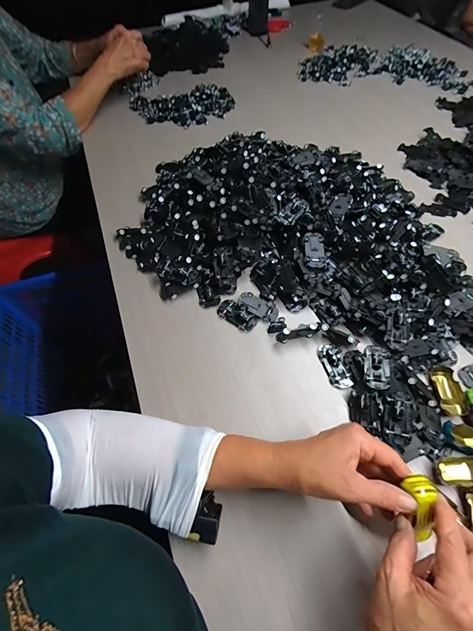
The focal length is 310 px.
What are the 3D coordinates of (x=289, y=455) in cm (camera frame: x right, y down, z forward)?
(5.1, 13.5, 29.7)

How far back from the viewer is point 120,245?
0.56 meters

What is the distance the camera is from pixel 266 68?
0.95 m

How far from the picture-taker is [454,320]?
450 millimetres

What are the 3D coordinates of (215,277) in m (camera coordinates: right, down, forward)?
(-0.033, -0.060, 0.489)

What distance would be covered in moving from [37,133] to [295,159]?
0.71m

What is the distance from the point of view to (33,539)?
195 millimetres

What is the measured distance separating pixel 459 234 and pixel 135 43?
83.8 centimetres

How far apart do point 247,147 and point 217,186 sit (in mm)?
118

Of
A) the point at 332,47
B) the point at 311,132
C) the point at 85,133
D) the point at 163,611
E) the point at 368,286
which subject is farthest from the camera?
the point at 332,47

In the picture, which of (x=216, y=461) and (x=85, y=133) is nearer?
(x=216, y=461)

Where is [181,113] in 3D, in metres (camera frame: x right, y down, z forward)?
(-0.141, -0.516, 0.784)

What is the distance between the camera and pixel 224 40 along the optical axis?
3.334 ft

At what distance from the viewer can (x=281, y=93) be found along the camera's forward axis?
2.799 feet

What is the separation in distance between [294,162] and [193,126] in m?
0.38

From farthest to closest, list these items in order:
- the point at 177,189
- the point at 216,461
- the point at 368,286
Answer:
the point at 177,189, the point at 368,286, the point at 216,461

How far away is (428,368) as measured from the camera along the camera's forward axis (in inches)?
16.55

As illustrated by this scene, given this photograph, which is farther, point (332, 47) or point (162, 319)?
point (332, 47)

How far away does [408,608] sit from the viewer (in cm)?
22.9

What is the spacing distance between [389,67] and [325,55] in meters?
0.19

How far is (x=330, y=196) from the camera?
21.54 inches

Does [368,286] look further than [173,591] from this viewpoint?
Yes

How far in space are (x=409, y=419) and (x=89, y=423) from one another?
1.207 feet
